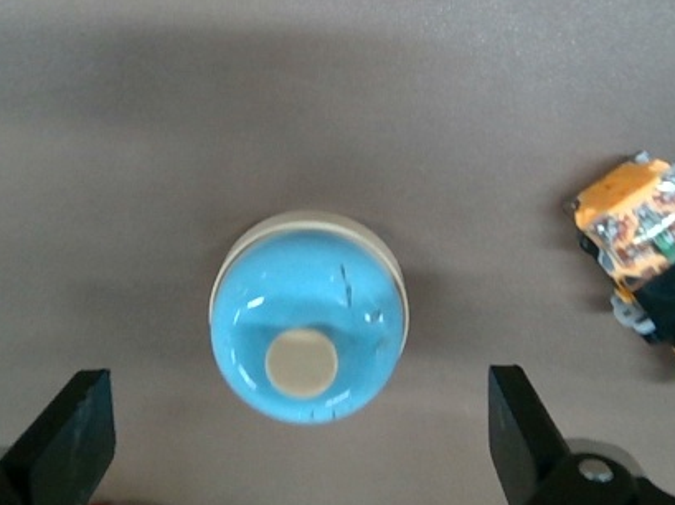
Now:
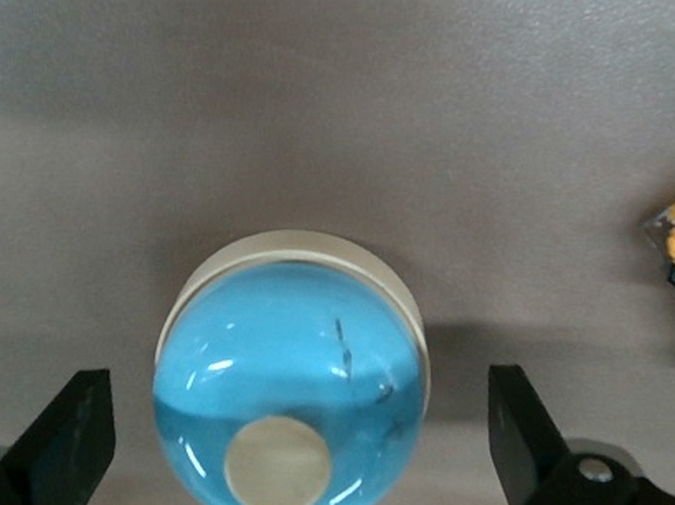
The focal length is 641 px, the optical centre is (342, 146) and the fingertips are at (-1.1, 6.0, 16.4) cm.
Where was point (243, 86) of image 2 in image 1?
[273, 106]
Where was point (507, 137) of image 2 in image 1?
[463, 143]
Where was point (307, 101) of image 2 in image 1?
[320, 117]
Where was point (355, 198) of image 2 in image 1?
[354, 187]
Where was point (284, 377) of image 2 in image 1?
[305, 305]
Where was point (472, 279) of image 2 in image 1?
[438, 245]
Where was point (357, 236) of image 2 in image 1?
[354, 214]
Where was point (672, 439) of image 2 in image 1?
[588, 367]
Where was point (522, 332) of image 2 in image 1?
[474, 284]
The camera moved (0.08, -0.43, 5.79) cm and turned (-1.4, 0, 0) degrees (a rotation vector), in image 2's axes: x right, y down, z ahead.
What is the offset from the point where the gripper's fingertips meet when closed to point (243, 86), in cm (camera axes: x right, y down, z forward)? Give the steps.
Same point in image 1: (273, 106)
Lens distortion: small
Corrected for the turn = (273, 106) rotated by (1.4, 0, 0) degrees = (273, 90)
Shift in x = 273 - 243 = 30 px
Pixels from centre = 273 - 342 = -69 px
Depth = (focal length · move right - pixels from centre · move ahead) / shift = (641 · 0.08 - (-69) · 5.79) / 30 = (51.28 - (-399.51)) / 30 = 450.79 / 30 = 15.0 cm
Right of the camera = (x - centre x) · depth / focal length = (243 - 342) · 15.0 / 641 = -2.3 cm
Down from the camera = (y - centre y) · depth / focal length = (86 - 146) · 15.0 / 641 = -1.4 cm
Offset = (right, down, depth) - fingertips = (-2.3, -1.4, 15.0) - (-1.1, 6.0, 16.4) = (-1.2, -7.4, -1.4) cm
Is that point where the fingertips would close? no
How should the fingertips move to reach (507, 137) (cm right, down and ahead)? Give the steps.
Same point in image 1: (463, 143)
Lens distortion: small
Corrected for the turn = (463, 143) rotated by (1.4, 0, 0) degrees = (463, 127)
Shift in x = 463 - 507 = -44 px
Pixels from centre = 463 - 342 = 121 px
Depth = (focal length · move right - pixels from centre · move ahead) / shift = (641 · 0.08 - 121 · 5.79) / (-44) = (51.28 - 700.59) / (-44) = -649.31 / (-44) = 14.8 cm
Right of the camera = (x - centre x) · depth / focal length = (507 - 342) · 14.8 / 641 = 3.8 cm
Down from the camera = (y - centre y) · depth / focal length = (137 - 146) · 14.8 / 641 = -0.2 cm
Offset = (right, down, depth) - fingertips = (3.8, -0.2, 14.8) - (-1.1, 6.0, 16.4) = (4.9, -6.2, -1.6) cm
Is that point where the fingertips would close? no
